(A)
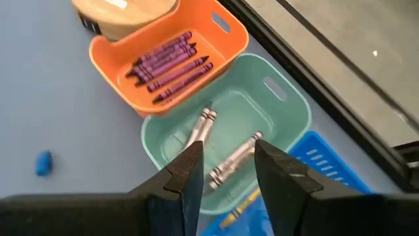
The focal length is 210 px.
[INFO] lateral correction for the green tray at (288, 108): Right by 0.08 metres
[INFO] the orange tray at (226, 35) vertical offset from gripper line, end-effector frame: Up by 0.06 metres
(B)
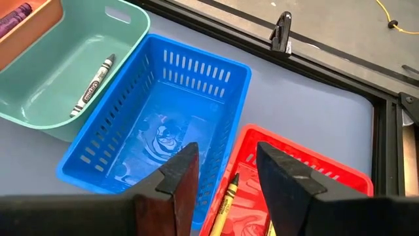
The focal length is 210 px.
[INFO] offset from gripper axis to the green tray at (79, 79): Left by 0.16 metres, up by 0.01 metres
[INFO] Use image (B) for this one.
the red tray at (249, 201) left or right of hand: Right
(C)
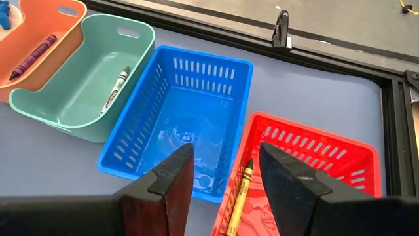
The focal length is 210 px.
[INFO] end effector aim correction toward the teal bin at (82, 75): Left by 0.18 metres, up by 0.01 metres
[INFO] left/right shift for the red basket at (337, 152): Right by 0.11 metres
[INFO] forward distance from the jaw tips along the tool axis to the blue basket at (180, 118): 0.15 metres
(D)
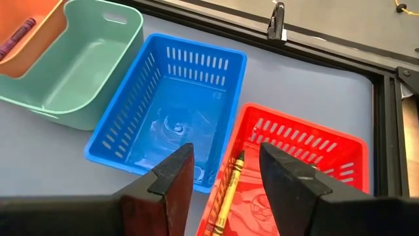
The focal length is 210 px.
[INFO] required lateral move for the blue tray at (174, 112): Left
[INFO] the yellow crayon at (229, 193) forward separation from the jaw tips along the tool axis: 0.07 metres
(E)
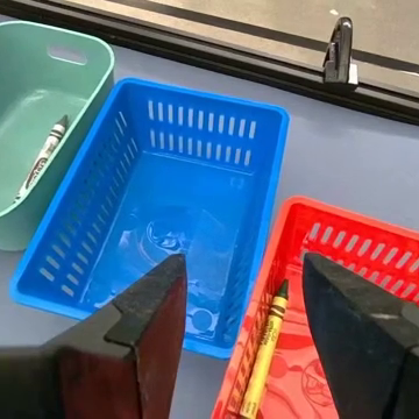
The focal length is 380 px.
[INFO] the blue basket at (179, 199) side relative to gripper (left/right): Left
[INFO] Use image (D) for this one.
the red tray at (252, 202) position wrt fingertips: Right by 0.03 metres, down by 0.10 metres, forward by 0.07 metres
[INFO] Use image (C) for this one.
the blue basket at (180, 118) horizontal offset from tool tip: Left by 0.05 metres
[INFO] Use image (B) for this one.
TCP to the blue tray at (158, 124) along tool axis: 0.12 metres
